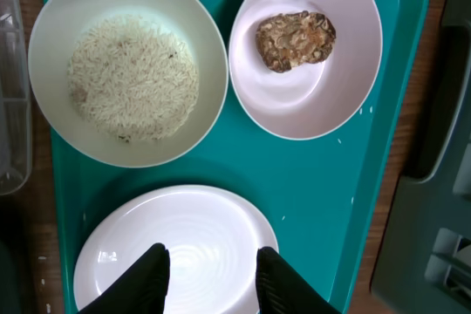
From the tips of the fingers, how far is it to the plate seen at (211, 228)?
17.6 cm
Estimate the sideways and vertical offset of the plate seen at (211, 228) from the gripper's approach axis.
left: 0.1 cm, down: 10.6 cm
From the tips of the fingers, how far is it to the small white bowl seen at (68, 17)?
15.8 cm
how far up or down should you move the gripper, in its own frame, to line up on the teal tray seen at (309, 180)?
down: 7.2 cm
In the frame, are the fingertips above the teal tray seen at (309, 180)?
no
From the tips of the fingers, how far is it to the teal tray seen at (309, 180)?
21.2 cm
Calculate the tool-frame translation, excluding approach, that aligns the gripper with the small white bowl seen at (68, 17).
left: 8.4 cm, up: 7.4 cm
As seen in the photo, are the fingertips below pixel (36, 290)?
no
